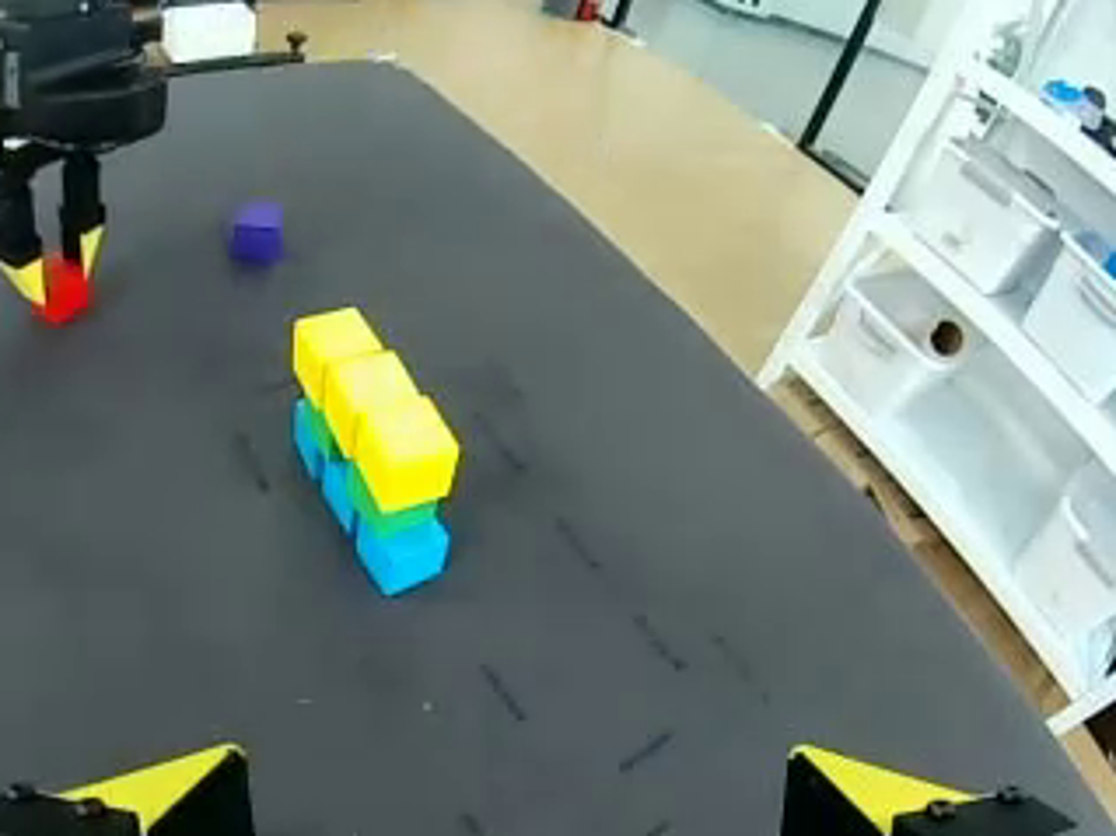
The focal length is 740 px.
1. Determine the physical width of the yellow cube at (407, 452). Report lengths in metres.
Approximately 0.039 metres.
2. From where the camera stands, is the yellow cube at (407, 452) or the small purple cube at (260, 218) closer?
The yellow cube is closer to the camera.
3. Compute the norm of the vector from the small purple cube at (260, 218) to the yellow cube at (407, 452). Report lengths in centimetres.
About 27.3 centimetres, straight-line.
